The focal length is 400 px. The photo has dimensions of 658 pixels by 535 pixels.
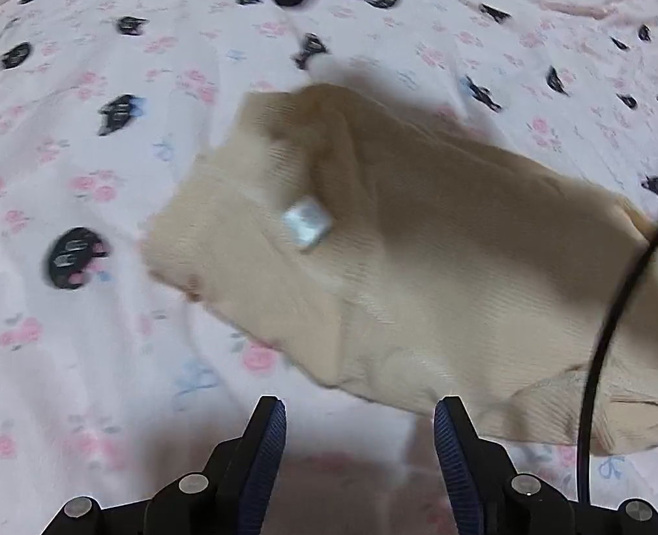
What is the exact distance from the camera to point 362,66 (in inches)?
9.31

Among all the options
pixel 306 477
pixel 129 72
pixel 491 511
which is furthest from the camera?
pixel 129 72

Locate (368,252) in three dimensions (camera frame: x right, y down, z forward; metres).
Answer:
(0.015, -0.006, 0.156)

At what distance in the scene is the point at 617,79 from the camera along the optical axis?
1.126 ft

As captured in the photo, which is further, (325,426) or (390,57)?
(390,57)

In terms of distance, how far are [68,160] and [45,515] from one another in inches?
6.88

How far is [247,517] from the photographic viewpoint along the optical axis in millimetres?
69

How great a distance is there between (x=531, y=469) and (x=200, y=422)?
0.116 metres

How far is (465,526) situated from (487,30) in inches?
15.35

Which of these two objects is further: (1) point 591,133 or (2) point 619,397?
(1) point 591,133

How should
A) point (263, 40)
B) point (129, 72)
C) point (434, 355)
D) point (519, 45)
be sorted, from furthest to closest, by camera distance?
point (519, 45), point (263, 40), point (129, 72), point (434, 355)

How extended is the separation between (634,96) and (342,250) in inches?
17.23

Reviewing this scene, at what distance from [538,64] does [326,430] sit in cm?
34.2

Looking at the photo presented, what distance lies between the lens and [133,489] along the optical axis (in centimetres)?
10.6

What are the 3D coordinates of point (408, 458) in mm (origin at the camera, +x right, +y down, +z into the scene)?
(27, 65, 125)

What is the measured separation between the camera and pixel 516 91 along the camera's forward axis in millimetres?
251

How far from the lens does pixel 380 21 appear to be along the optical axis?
29.0 cm

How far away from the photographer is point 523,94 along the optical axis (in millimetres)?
250

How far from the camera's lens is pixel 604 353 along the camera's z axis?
0.146 m

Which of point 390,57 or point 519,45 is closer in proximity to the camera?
point 390,57

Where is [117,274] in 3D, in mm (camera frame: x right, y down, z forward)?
(-85, 1, 147)

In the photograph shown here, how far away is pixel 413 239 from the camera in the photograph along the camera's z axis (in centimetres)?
16.1

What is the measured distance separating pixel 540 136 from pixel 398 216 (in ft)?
0.470
